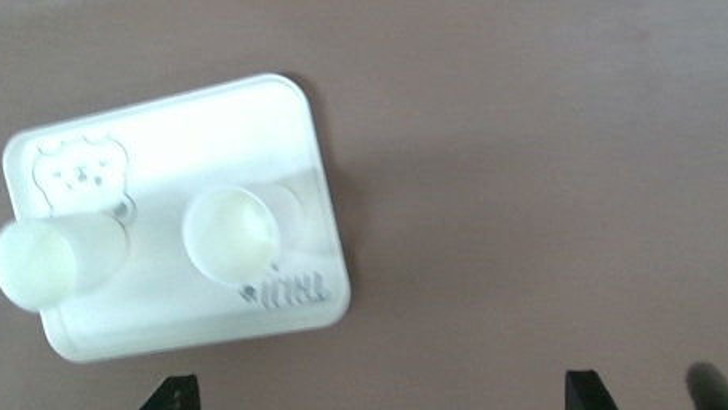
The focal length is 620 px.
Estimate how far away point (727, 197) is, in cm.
47.5
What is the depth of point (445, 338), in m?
0.53
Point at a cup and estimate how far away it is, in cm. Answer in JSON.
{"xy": [47, 258], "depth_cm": 50.9}
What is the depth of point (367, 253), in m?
0.53
